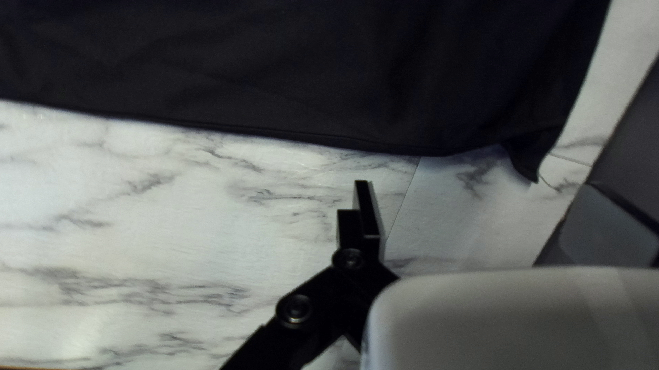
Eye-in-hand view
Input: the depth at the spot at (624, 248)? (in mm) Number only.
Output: 119
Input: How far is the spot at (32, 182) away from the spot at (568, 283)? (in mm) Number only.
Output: 298
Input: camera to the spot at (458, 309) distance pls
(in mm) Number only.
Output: 68
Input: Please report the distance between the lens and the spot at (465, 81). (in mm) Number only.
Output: 256
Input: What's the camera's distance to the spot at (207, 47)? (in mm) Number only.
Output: 222
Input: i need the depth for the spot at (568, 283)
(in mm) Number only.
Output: 73
